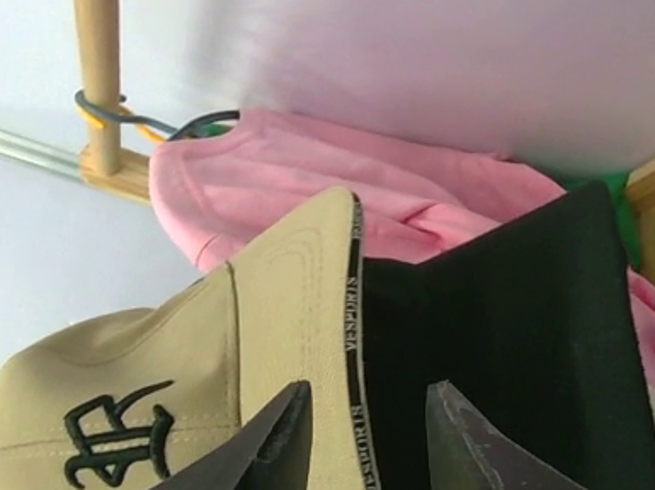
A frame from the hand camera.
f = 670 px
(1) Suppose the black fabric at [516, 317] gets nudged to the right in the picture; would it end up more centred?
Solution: no
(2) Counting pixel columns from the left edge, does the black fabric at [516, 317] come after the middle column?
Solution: yes
